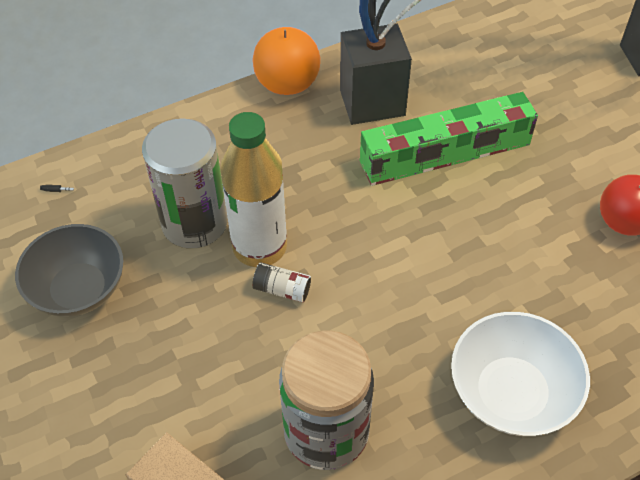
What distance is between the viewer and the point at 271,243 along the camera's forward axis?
836 mm

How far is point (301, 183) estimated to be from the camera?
92.2 cm

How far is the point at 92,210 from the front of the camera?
903mm

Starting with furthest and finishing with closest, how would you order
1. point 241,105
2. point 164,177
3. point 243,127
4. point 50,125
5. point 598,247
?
point 50,125 > point 241,105 > point 598,247 > point 164,177 > point 243,127

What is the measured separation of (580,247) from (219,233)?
0.354 metres

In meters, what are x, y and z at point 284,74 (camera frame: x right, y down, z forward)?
(-0.038, -0.176, 0.946)

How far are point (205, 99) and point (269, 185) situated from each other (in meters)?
0.263

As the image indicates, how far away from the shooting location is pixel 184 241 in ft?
2.825

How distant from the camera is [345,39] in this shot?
0.918 metres

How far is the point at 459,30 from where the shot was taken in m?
1.054

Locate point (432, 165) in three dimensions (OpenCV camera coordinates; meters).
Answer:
(0.117, -0.077, 0.923)

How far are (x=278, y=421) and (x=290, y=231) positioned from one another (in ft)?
0.664

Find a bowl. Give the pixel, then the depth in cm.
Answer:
[69, 270], 85.7 cm

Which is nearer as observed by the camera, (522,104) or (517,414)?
(517,414)

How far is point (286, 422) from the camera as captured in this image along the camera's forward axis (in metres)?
0.706

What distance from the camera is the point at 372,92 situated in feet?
3.056

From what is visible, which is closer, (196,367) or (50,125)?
(196,367)

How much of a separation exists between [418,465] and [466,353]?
0.349 ft

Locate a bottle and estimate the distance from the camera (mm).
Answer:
(254,192), 767 mm
